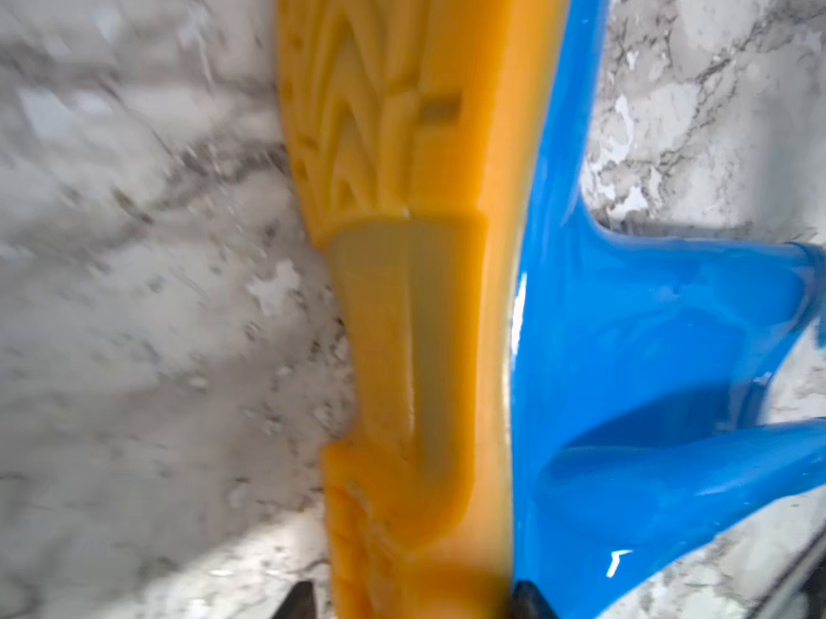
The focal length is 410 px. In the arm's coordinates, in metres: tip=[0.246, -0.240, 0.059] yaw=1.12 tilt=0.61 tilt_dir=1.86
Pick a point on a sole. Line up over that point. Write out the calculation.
Sole: pixel (415, 79)
Spot straight below the gripper: (406, 596)
Error right in the image ≈ -0.010 m, after correcting for the viewing angle (in raw pixels, the point is right of the landing spot)
Error up in the image ≈ 0.094 m
Image right, in the arm's axes = (cos(yaw), sin(yaw)) = (cos(1.12), sin(1.12)) = (0.436, 0.900)
Image up, in the arm's axes = (-sin(yaw), cos(yaw)) = (-0.900, 0.436)
Move = error right × image right + error up × image up = -0.010 × (0.436, 0.900) + 0.094 × (-0.900, 0.436) = (-0.089, 0.032) m
Target = tip + move = (0.246, -0.240) + (-0.089, 0.032) = (0.157, -0.208) m
Length of the move = √((-0.089)² + 0.032²) = 0.095 m
Lined up before the move (within 0.02 m)? 0.095 ≥ 0.02, so no
